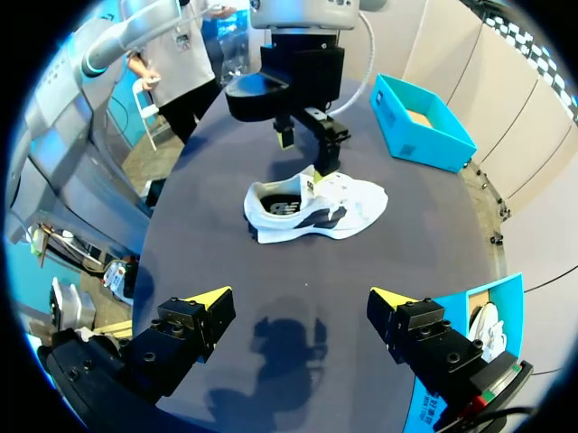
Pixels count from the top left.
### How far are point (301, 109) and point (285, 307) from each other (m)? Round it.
In the real scene, point (301, 109) and point (285, 307) are separated by 0.31 m, point to point.

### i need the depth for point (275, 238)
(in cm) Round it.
The estimated depth of point (275, 238) from the camera is 37 cm.

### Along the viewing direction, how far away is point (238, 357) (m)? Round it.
From where the picture was taken, point (238, 357) is about 0.27 m away.

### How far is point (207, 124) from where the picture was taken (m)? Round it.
Point (207, 124) has a depth from the camera of 0.53 m.

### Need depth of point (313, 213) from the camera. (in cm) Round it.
Point (313, 213) appears at a camera distance of 31 cm.

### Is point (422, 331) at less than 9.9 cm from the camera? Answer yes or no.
Yes.

